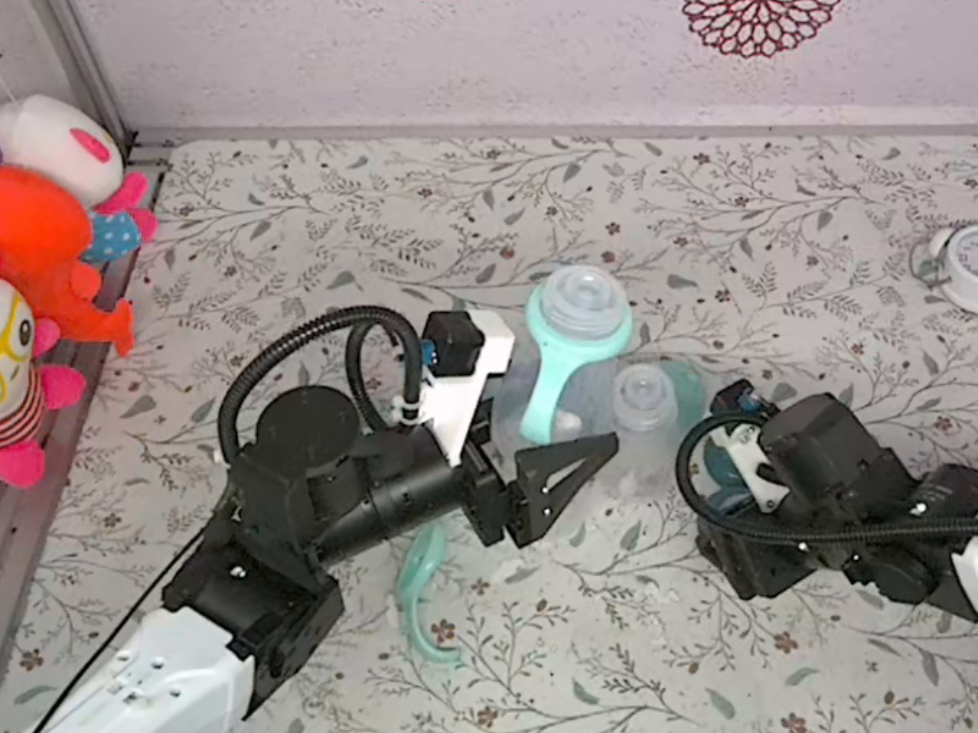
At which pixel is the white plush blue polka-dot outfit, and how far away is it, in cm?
(49, 137), 95.5 cm
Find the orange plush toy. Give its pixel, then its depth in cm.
(33, 230), 92.7 cm
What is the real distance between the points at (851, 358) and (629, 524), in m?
0.283
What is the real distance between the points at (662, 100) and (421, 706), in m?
0.711
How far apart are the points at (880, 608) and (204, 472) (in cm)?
60.3
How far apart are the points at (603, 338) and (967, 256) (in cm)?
57.8
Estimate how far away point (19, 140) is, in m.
0.959
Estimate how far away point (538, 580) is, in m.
0.909
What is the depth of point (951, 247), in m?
1.084
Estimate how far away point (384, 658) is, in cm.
86.7
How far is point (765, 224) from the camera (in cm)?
116.2
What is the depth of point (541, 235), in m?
1.147
